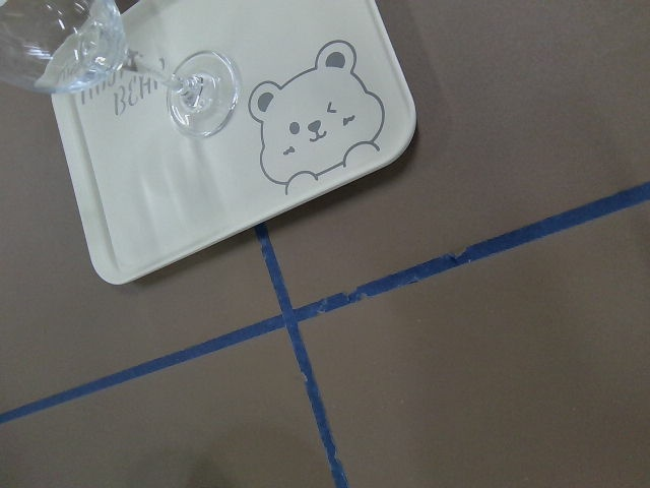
Estimate the distance between the camera and the spot at pixel [86, 190].
The camera is 0.433 m from the spot at pixel [86, 190].

Estimate depth: the spot at pixel [614, 278].
0.269 m, roughly.

How far off is the spot at pixel [165, 236] from whoever took this picture?
It's roughly 0.401 m from the lens.

How far does the camera sit from the spot at pixel [598, 261]?
0.272 m or so.

What is the depth value of the spot at pixel [8, 329]?
It's about 0.486 m away.

What's the range from the camera to the spot at pixel [165, 268]?
I'd estimate 0.402 m.

Range to the spot at pixel [219, 254]?
Looks like 0.380 m.

What's the distance between the spot at pixel [598, 261] and the spot at pixel [165, 236]?
Roughly 0.323 m.

